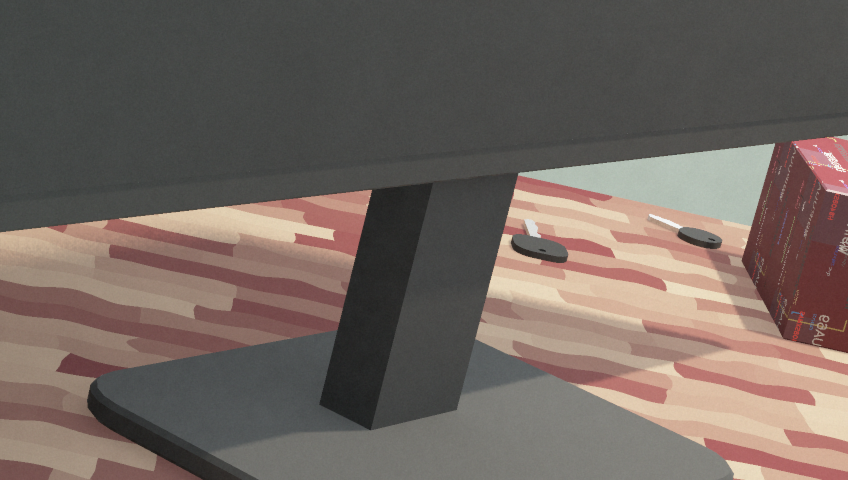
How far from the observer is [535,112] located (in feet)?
3.147

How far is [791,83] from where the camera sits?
1116mm

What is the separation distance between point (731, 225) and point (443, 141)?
54.7 cm

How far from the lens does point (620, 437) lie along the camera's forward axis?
3.367 ft

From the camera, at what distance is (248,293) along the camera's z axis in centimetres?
111.9

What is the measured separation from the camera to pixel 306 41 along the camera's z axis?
833 mm

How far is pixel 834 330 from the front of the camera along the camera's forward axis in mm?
1248

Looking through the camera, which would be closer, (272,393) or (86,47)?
(86,47)

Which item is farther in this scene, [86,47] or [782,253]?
[782,253]

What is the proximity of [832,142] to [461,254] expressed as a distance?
414 mm

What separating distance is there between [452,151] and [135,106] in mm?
176

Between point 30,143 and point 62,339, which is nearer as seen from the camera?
point 30,143

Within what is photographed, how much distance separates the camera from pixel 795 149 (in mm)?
1304

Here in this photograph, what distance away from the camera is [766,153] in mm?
4599

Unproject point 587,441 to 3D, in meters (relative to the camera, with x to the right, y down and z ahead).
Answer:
(0.063, 0.077, 1.012)

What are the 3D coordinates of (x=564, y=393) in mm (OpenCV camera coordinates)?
(57, 62, 1061)

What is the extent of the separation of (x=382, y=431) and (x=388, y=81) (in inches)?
6.03

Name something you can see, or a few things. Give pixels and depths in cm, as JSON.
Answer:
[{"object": "key", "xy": [689, 233], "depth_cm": 138.6}]
